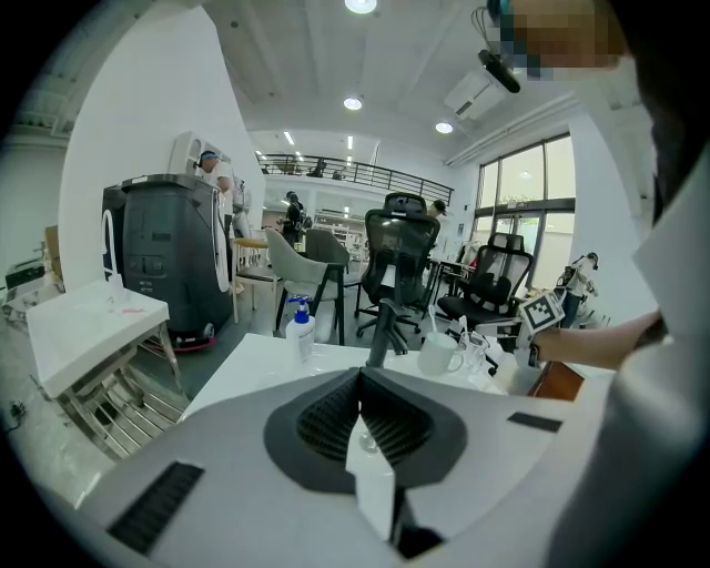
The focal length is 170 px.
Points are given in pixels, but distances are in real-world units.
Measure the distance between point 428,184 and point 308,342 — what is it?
22.234ft

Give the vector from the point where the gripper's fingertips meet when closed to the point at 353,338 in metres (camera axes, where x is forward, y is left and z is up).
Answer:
(1.236, 0.026, -0.398)

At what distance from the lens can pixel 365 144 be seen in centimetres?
503.6

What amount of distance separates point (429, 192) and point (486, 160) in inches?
90.34

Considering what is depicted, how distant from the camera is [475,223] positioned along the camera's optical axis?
472.5cm

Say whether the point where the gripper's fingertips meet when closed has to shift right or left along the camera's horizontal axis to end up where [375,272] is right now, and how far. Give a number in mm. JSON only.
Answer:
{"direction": "right", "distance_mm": 146}

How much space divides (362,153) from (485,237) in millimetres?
5152

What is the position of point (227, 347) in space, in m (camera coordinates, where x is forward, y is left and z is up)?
(0.911, 0.842, -0.419)

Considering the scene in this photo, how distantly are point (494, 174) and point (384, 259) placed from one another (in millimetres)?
5964

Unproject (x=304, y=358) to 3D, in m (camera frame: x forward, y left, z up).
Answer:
(0.366, 0.120, -0.176)

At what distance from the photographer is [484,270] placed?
1.321 m

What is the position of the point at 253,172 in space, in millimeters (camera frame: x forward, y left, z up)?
(2926, 2232, 2460)

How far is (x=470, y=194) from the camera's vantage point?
461.4 centimetres

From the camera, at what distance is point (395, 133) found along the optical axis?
15.075ft

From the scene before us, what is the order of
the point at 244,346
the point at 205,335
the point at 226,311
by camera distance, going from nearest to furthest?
the point at 244,346 < the point at 205,335 < the point at 226,311

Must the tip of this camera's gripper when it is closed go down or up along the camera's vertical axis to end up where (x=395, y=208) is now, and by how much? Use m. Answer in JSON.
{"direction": "up", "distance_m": 0.548}

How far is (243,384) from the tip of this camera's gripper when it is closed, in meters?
0.316

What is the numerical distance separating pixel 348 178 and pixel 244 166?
3.774 meters

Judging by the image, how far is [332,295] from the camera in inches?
39.22

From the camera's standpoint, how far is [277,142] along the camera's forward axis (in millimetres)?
4782

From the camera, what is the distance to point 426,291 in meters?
1.393

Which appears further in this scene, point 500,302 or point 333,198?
point 333,198

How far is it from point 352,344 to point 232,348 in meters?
0.859

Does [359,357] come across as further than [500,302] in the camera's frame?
No

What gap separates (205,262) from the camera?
86.1cm

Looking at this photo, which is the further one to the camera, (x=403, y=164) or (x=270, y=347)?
(x=403, y=164)

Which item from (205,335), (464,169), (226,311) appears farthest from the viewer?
(464,169)
